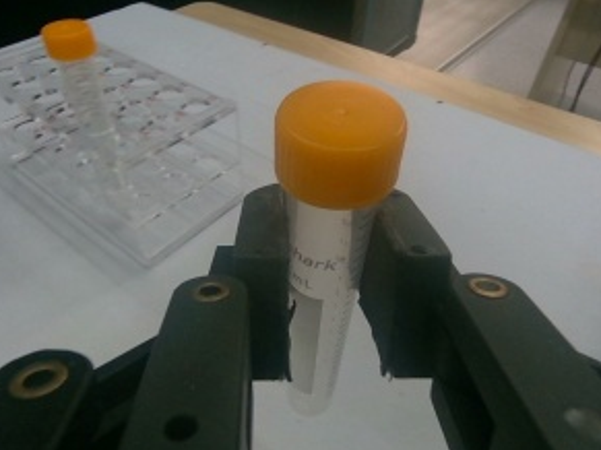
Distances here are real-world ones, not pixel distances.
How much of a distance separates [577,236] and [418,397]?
16.2 cm

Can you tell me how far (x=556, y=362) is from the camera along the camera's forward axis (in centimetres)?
5.7

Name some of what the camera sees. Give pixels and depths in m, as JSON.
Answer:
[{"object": "orange screw cap", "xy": [341, 149], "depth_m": 0.062}]

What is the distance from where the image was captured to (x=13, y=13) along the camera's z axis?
0.736 meters

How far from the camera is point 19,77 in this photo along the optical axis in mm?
266

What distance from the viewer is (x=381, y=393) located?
0.682ft

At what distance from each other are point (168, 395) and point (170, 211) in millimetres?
240

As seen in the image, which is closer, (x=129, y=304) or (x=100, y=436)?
(x=100, y=436)

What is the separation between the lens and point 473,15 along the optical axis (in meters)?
2.547

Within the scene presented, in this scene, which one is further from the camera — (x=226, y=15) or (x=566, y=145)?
(x=226, y=15)

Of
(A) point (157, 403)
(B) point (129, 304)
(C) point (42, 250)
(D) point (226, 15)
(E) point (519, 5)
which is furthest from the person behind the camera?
(E) point (519, 5)

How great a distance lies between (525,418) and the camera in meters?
0.050

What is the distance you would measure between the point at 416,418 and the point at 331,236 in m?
0.155

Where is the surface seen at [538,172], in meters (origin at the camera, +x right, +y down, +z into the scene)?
(0.175, -0.039, 0.334)

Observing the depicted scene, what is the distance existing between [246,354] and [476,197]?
0.283 meters

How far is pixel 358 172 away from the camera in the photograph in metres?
0.066

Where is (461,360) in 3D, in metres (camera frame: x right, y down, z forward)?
(0.025, 0.021, 0.071)

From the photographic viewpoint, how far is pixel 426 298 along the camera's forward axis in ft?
0.257
